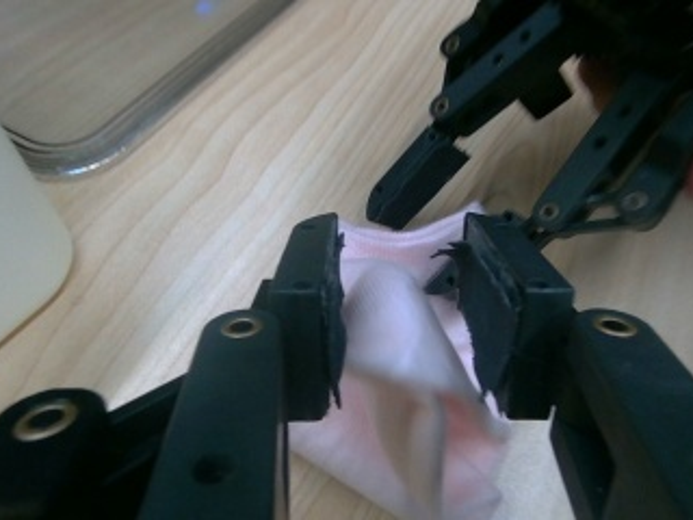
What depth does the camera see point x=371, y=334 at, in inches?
4 inches
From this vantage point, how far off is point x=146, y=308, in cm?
17 centimetres
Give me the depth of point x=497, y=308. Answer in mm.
86 millimetres
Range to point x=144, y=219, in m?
0.19 metres
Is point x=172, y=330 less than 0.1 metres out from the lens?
no
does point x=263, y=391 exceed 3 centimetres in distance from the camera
yes
